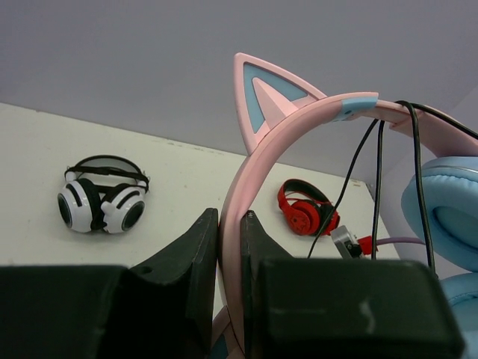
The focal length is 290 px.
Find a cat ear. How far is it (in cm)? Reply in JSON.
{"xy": [271, 93], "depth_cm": 14.4}
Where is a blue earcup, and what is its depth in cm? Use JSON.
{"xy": [449, 177], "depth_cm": 16.4}
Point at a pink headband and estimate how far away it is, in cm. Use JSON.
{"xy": [287, 120], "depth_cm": 14.0}
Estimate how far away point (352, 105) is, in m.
0.148
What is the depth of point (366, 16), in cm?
61.3
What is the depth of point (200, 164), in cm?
78.4
